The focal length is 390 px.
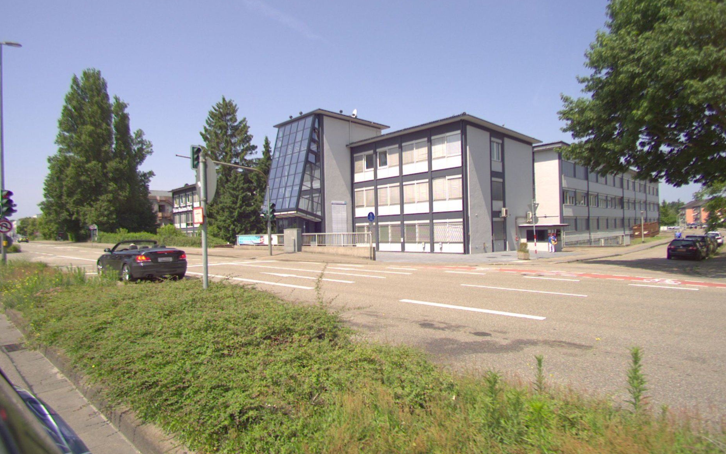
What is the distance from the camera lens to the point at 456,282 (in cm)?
1215

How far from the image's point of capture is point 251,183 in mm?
51002

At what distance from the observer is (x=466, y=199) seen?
31.4 metres

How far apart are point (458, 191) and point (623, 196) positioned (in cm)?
5241

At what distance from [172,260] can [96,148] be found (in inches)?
2972

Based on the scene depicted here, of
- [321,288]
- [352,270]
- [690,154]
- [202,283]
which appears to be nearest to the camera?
[321,288]

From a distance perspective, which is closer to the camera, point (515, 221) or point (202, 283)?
point (202, 283)

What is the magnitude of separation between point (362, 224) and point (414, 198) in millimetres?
7039

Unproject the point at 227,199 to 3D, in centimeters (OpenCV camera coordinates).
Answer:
(-1586, -309, 4541)

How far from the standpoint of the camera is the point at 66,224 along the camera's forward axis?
2870 inches

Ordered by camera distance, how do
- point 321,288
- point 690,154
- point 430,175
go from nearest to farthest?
point 321,288 → point 690,154 → point 430,175

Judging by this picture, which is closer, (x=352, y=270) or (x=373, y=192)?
(x=352, y=270)

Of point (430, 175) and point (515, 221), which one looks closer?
point (430, 175)

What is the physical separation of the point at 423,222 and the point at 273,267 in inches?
747

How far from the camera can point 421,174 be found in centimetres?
3435

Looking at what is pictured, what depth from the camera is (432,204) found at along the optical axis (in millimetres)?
33597

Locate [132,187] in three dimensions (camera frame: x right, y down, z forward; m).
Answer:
(-46.13, -7.63, 77.19)

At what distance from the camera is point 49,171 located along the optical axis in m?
71.2

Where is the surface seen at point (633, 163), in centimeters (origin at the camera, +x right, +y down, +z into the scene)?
(1540, -352, 2224)

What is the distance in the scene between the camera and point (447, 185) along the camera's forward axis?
3257cm

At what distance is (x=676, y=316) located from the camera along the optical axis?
6.88 metres

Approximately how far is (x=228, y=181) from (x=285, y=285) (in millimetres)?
39820

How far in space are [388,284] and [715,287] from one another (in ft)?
30.7
